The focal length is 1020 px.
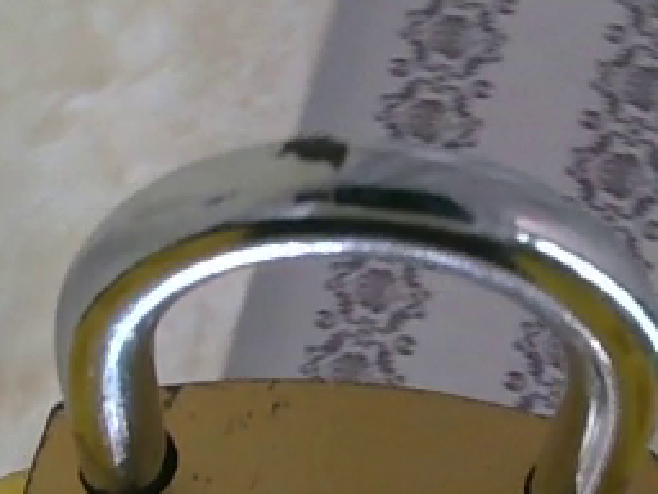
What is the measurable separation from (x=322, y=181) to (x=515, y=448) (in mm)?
31

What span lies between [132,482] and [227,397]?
0.013 metres

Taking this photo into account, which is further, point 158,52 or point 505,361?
point 505,361

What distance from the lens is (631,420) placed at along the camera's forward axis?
7.3 cm

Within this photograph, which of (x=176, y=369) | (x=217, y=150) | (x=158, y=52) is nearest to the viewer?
(x=158, y=52)

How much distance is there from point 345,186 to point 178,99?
37.4 cm

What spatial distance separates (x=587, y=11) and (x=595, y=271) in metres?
0.636

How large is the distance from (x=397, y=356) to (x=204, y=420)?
604mm

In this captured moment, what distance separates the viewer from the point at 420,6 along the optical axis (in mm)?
683

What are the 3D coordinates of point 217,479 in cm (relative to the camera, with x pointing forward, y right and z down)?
(8.0, -0.9, 1.8)

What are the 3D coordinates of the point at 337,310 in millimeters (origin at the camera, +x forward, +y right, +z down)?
(689, 6, 42)

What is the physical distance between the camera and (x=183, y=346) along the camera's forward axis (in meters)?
0.550

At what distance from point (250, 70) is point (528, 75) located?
0.236 metres

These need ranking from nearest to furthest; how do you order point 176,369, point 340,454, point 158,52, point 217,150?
point 340,454 → point 158,52 → point 217,150 → point 176,369

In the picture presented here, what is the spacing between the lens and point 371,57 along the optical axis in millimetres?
688

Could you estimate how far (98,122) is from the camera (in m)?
0.364

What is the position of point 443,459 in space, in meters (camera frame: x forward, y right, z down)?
(0.082, 0.009, 0.017)

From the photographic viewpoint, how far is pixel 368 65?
2.257ft

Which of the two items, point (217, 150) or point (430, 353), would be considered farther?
point (430, 353)

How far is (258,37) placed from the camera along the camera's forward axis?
19.90 inches

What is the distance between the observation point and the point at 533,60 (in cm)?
67.0

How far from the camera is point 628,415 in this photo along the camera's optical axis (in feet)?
0.237

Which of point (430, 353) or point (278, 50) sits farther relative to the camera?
point (430, 353)
